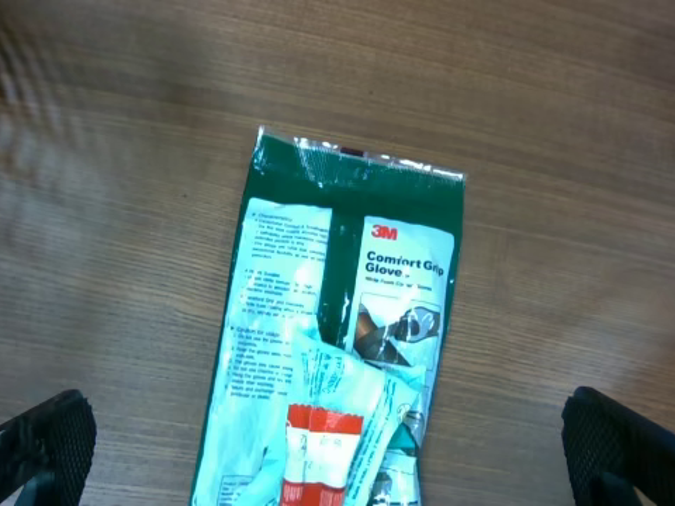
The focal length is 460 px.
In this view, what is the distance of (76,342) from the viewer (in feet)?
0.840

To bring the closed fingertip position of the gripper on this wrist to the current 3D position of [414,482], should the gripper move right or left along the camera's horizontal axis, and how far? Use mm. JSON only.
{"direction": "right", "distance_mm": 43}

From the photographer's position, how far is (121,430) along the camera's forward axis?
0.824 feet

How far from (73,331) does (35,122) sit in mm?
129

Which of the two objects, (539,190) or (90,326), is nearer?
(90,326)

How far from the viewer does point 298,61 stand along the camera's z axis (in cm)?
30.5

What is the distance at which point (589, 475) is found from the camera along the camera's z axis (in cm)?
8.5

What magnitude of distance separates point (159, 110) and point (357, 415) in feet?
0.721

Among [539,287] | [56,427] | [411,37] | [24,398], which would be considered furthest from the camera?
[411,37]

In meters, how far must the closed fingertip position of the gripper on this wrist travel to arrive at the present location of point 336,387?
0.154

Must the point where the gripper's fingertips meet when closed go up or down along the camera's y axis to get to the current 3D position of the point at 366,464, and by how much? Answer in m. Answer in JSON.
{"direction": "down", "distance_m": 0.076}

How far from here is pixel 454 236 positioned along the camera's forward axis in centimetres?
29.1

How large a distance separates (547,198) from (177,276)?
247 millimetres

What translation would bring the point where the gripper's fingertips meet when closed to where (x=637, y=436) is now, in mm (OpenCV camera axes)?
(51, -3, -20)

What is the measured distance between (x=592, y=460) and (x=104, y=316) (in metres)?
0.253

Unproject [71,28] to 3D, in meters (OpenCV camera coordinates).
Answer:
(-0.170, -0.143, 0.289)

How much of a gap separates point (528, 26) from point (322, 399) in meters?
0.301

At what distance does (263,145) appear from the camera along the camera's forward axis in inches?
11.39

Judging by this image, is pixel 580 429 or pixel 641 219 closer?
pixel 580 429

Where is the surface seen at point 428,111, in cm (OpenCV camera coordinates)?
(6.2, -9.6, 31.1)

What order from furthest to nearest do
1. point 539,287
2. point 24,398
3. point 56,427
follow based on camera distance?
1. point 539,287
2. point 24,398
3. point 56,427

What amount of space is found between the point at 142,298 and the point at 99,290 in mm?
25

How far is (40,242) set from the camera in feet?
0.864

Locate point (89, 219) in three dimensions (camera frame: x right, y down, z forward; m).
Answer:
(-0.148, -0.020, 0.269)

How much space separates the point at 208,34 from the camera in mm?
300

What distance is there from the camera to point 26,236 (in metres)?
0.263
